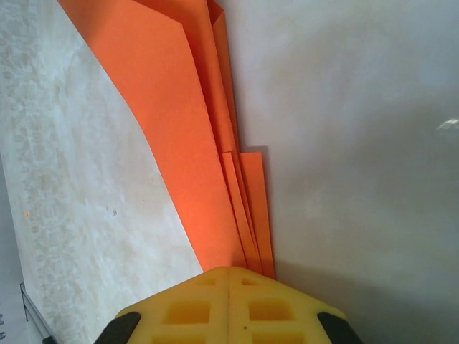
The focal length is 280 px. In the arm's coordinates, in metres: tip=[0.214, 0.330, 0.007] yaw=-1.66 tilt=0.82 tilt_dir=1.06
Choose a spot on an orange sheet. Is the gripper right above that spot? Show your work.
Orange sheet: at (182, 134)
Going straight down, the gripper lands at: (236, 279)
Gap right in the image ~ -0.013 m
Gap up in the image ~ 0.049 m
Image right, in the arm's axes = (cos(yaw), sin(yaw)) = (cos(-1.66), sin(-1.66)) = (-0.089, -0.996)
Image up, in the arm's axes = (-sin(yaw), cos(yaw)) = (0.996, -0.089)
Move = gap right * image right + gap up * image up = -0.013 * (-0.089, -0.996) + 0.049 * (0.996, -0.089) = (0.050, 0.009) m
Target = tip + move = (0.214, 0.330) + (0.050, 0.009) = (0.264, 0.339) m
Distance to move = sqrt(0.050**2 + 0.009**2) = 0.051 m
Lined up (within 0.02 m)? 0.051 >= 0.02, so no
